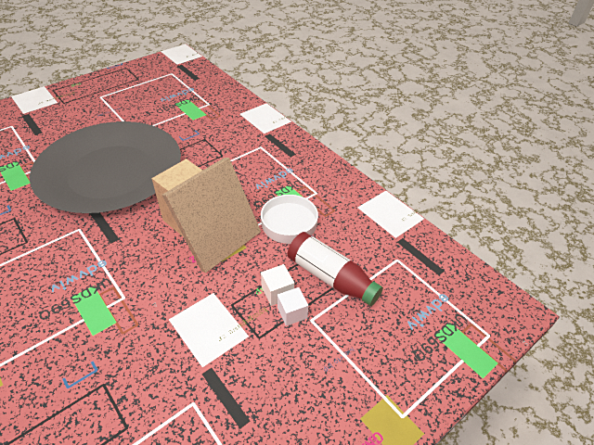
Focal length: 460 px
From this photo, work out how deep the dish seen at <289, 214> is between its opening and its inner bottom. ~0.6 inches.
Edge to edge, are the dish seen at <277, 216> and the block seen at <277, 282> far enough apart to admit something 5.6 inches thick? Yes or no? No.
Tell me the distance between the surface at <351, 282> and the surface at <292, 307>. ~3.3 inches.
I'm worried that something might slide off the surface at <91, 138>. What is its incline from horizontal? ~22 degrees.
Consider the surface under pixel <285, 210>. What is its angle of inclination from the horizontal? ~0 degrees.
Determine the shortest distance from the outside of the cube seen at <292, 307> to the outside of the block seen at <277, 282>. ~0.2 inches.
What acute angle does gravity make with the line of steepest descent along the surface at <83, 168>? ~90 degrees.
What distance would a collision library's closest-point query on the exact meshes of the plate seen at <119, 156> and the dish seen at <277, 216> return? ~6.4 inches.
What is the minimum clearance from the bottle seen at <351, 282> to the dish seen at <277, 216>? ~0.4 inches.
